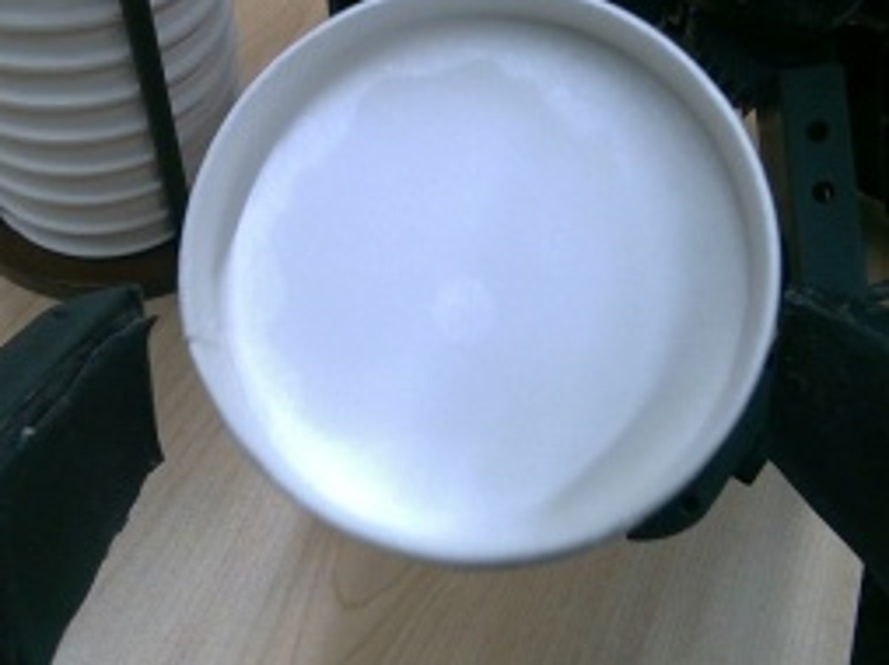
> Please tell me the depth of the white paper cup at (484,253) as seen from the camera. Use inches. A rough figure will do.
4 in.
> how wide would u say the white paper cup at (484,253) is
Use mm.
68 mm.
